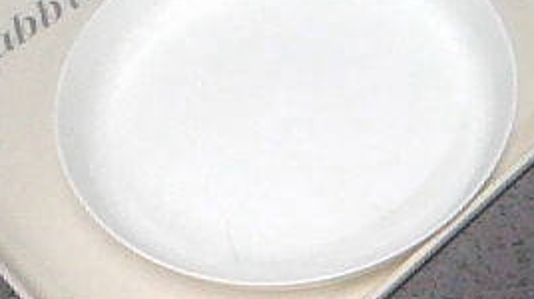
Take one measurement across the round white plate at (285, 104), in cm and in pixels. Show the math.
Actual size: about 18.1 cm
Opposite edges: (58, 104), (515, 104)
Apparent size = 515 - 58 = 457 px
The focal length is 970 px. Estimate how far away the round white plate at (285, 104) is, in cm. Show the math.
Depth = focal length * actual size / apparent size = 970 * 18.1 / 457 = 38.4 cm
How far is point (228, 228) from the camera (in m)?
0.372
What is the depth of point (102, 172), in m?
0.385
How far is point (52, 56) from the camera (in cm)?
43.0
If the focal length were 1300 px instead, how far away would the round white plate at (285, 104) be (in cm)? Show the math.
Depth = focal length * actual size / apparent size = 1300 * 18.1 / 457 = 51.5 cm
